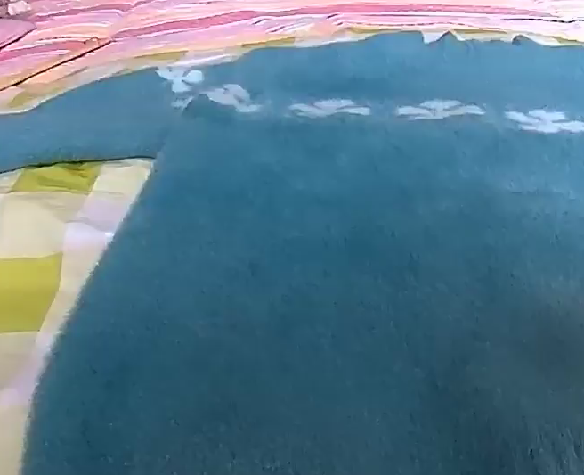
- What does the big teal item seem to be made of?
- soft, fuzzy fabric
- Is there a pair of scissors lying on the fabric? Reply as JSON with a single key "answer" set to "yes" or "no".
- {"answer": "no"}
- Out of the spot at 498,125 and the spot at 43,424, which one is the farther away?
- the spot at 498,125
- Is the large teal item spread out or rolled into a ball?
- spread out
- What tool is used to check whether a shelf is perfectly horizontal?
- a spirit level
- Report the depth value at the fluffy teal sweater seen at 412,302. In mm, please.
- 264 mm
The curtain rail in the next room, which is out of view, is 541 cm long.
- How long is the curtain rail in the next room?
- 541 cm
